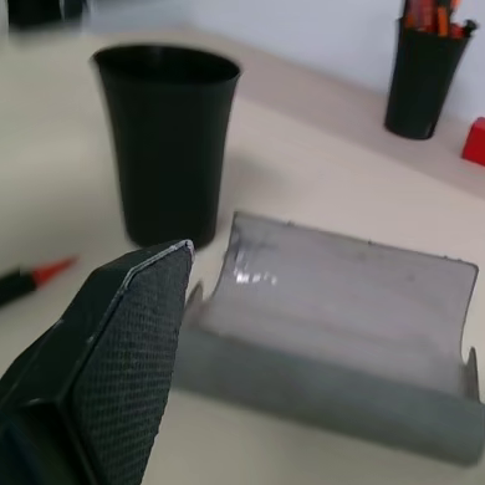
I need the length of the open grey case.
~6.2 in
